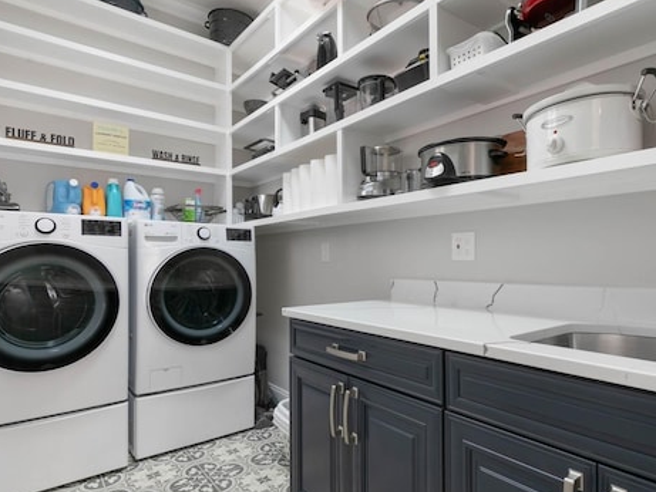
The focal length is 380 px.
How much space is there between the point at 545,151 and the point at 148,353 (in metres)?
2.12

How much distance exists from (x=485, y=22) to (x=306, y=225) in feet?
4.70

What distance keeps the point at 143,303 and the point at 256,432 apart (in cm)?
106

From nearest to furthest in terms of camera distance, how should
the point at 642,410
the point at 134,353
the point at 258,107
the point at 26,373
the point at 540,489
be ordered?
the point at 642,410 < the point at 540,489 < the point at 26,373 < the point at 134,353 < the point at 258,107

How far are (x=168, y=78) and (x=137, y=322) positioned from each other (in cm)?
163

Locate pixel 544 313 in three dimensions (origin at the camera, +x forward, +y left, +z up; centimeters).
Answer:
(127, -78, -24)

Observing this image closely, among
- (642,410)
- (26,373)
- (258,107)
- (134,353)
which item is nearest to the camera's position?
(642,410)

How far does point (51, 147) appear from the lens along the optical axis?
235 centimetres

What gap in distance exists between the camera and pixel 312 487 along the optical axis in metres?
1.39

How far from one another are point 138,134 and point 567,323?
2.91 metres

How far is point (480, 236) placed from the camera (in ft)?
5.01

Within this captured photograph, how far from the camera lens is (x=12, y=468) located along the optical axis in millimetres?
1823

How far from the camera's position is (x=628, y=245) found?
3.60ft

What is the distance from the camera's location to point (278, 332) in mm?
2901

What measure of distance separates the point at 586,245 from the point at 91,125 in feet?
9.70

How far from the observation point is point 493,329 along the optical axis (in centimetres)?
104

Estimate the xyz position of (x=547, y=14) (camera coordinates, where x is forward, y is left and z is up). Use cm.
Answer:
(110, -65, 68)

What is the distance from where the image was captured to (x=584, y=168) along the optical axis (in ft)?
3.02

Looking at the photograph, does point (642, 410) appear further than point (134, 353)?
No

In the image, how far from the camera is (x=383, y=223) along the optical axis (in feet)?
6.57

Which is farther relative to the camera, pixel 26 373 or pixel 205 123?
pixel 205 123

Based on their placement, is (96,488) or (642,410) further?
(96,488)

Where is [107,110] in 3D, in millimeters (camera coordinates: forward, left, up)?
(2505, 1300, 805)
